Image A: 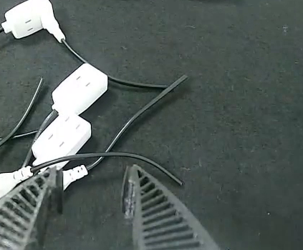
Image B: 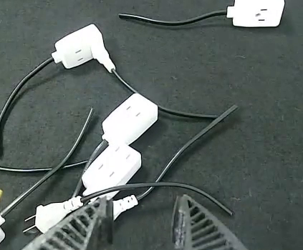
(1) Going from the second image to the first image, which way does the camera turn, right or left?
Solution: right
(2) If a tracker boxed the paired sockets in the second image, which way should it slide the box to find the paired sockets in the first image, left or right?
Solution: left
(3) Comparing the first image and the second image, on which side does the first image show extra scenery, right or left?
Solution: right
